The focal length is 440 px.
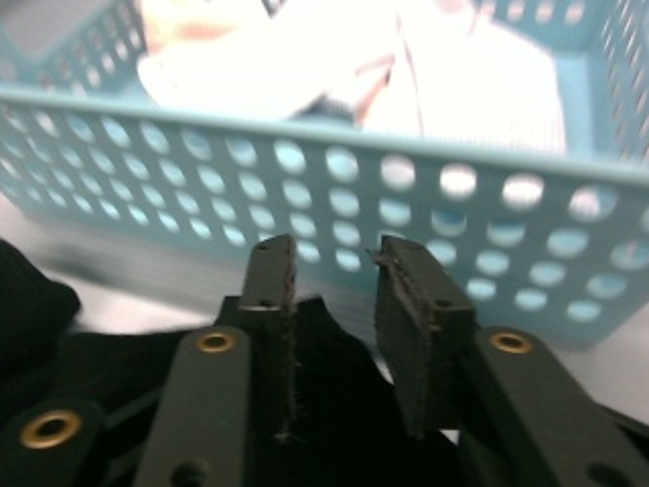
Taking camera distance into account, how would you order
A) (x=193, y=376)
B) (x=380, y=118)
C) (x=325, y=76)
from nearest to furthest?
(x=193, y=376) → (x=380, y=118) → (x=325, y=76)

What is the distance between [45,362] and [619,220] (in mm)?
176

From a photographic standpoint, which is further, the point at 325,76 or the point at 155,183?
the point at 325,76

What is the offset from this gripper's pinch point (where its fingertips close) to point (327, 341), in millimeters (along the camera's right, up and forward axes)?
(-1, -25, 30)

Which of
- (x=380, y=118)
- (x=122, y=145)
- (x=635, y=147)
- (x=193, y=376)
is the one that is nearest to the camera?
(x=193, y=376)

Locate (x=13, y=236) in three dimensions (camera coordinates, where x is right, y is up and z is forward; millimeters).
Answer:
(-153, 3, 206)

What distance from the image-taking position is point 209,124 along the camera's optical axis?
118 millimetres

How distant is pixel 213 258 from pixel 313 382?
82 millimetres

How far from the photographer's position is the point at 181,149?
0.133 m

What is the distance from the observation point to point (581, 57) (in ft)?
0.845

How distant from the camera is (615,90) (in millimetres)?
211

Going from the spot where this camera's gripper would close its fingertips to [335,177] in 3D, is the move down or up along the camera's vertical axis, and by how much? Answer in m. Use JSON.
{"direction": "up", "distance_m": 0.025}

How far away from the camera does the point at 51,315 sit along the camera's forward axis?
0.512 ft

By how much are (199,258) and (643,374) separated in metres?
0.166

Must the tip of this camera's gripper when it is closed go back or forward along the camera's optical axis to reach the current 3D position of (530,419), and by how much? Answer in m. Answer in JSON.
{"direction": "back", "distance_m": 0.058}

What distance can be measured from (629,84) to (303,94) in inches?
5.84

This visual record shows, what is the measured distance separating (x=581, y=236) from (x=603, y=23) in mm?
190

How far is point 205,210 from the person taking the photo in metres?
0.158

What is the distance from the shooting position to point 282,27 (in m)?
0.256

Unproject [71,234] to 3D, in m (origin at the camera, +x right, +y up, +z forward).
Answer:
(-0.121, 0.004, 0.204)

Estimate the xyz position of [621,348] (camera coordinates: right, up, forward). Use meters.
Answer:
(0.099, -0.035, 0.153)

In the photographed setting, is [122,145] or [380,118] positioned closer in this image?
[122,145]

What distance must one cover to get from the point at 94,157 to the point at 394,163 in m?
0.108

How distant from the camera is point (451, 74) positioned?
0.724 ft

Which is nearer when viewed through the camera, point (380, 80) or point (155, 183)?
point (155, 183)

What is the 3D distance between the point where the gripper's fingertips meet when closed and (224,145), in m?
0.049

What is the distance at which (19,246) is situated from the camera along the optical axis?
202mm
